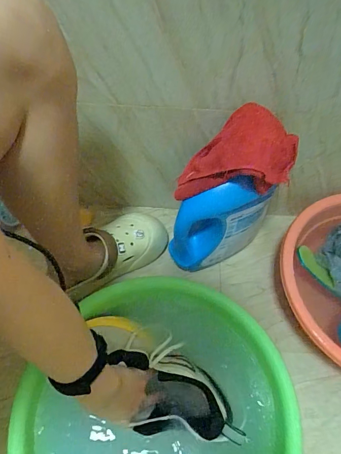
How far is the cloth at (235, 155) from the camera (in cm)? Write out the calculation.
Edges: (187, 163), (295, 163)
True size ≈ 16.3 cm
Size in pixels = 295 - 187 = 108 px
Focal length ≈ 330 px
Depth = focal length × true size / size in pixels = 330 × 16.3 / 108 = 49.8 cm
